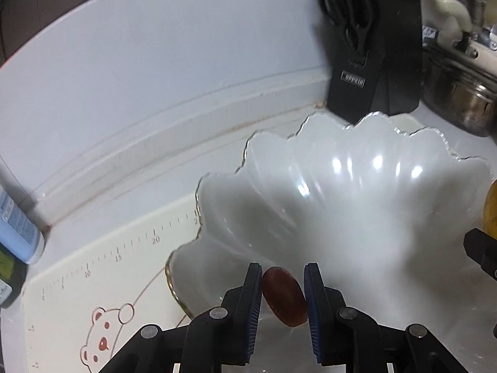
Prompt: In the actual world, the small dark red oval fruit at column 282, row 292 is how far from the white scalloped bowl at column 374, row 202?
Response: about 14.1 centimetres

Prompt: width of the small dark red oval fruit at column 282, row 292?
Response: about 1.8 centimetres

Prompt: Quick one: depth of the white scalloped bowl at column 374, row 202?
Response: about 20.8 centimetres

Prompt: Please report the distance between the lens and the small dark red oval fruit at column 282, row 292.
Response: about 10.8 centimetres

